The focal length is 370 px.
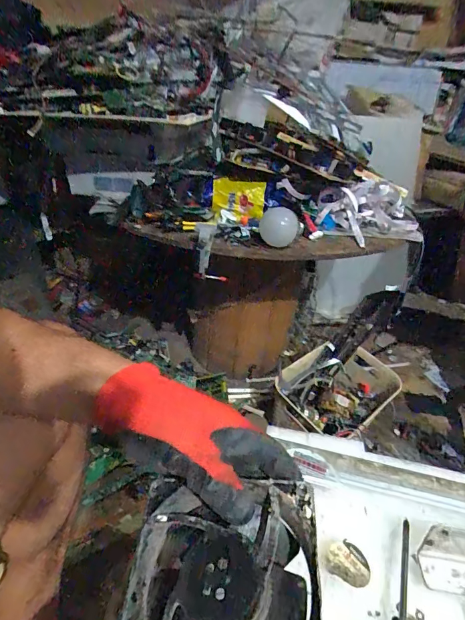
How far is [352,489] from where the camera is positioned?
0.456 metres

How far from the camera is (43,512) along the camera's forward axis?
41.1 centimetres

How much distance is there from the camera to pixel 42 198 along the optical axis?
975 millimetres

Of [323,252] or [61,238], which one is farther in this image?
[61,238]

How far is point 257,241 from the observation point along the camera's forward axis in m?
0.623

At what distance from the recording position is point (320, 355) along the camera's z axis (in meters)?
0.927

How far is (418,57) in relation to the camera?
1.732 meters

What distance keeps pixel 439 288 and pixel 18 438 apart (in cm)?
168.4

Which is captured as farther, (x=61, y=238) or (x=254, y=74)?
(x=61, y=238)

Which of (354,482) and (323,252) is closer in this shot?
(354,482)

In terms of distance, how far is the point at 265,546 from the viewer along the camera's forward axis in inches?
9.40

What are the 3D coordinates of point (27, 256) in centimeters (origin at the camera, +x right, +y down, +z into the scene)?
(-61.3, -16.1, 111.8)

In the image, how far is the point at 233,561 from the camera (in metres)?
0.234

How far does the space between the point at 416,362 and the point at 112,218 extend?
39.63 inches

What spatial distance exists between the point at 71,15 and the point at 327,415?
35.75 inches

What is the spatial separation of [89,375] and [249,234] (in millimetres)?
412

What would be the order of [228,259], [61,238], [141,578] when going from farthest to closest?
[61,238]
[228,259]
[141,578]

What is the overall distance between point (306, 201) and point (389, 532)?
1.745ft

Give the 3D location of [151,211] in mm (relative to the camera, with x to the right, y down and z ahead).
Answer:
(-143, -175, 662)

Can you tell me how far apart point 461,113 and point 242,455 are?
223.7cm

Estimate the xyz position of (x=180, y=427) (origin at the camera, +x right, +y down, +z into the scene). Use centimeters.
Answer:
(-3.6, 8.2, 26.0)

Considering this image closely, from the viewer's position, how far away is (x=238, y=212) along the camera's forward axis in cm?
70.1

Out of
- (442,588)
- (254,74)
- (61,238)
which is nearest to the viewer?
(442,588)
